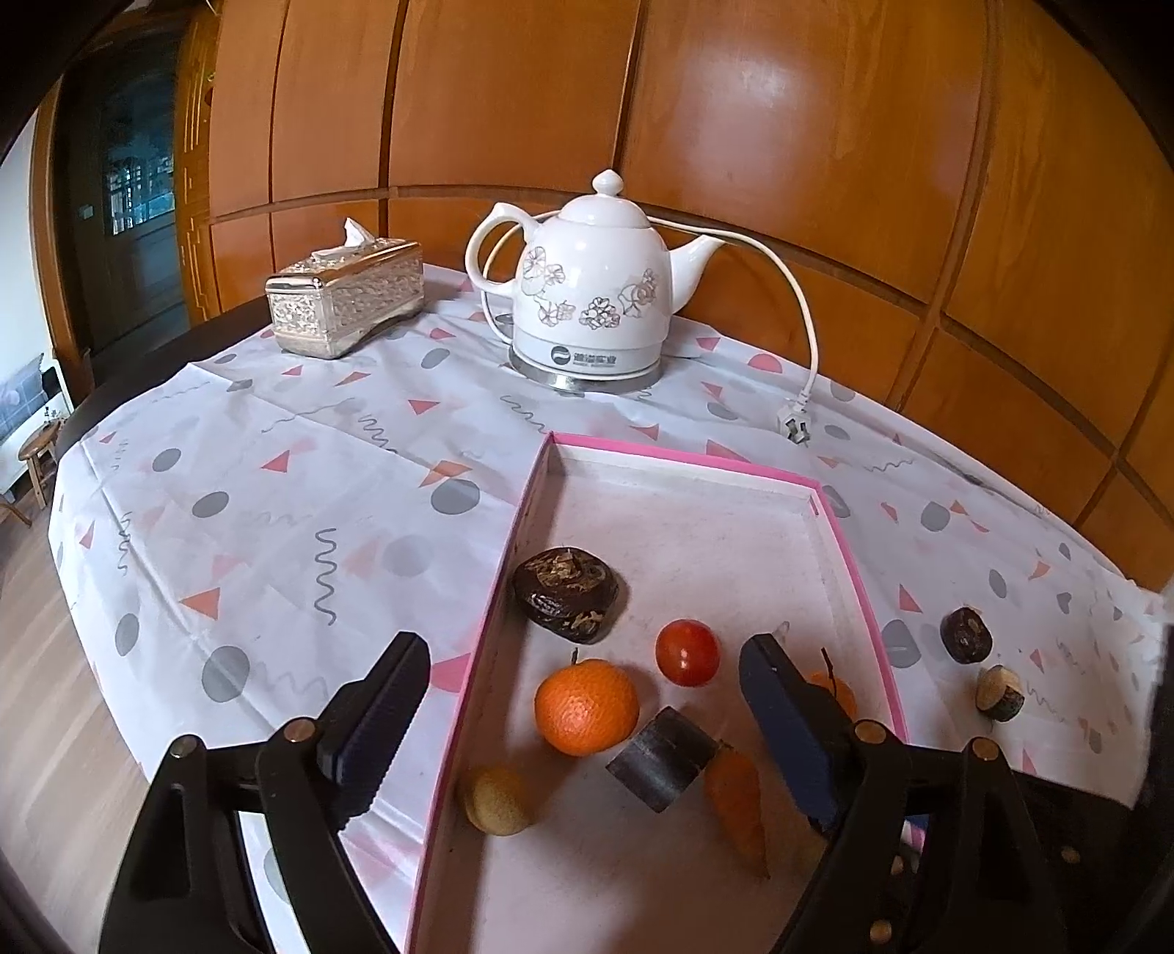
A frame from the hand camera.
From which side should air be blown at the silver tissue box at (345, 298) to move it toward the photo's middle, left or right?
Left
Suppose the dark lumpy fruit at (566, 596) exactly fills one box and the silver tissue box at (345, 298) exactly fills another. Which box holds the silver tissue box at (345, 298), the bigger box or the smaller box?
The bigger box
Which way should the gripper drift, left or right, to bump into the silver tissue box at (345, 298)?
Left
